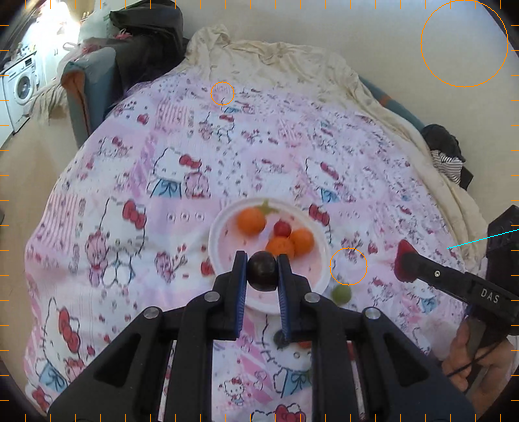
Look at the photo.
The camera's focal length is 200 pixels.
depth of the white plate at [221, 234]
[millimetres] about 289 mm
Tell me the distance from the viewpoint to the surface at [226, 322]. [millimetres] about 67 mm
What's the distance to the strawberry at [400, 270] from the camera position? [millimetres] about 141 mm
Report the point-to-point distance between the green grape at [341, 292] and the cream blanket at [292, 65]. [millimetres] about 1322 mm
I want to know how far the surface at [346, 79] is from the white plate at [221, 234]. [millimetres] about 1411 mm
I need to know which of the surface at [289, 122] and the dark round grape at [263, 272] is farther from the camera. the surface at [289, 122]
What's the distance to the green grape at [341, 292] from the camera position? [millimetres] about 274 mm
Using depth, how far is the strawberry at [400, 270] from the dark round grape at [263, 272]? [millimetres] about 130 mm
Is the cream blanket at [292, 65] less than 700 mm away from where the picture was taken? nope
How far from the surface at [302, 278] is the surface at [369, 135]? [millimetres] about 870 mm
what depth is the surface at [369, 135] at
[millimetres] about 743 mm
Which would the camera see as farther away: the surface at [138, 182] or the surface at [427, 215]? the surface at [427, 215]
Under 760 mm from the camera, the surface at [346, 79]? nope
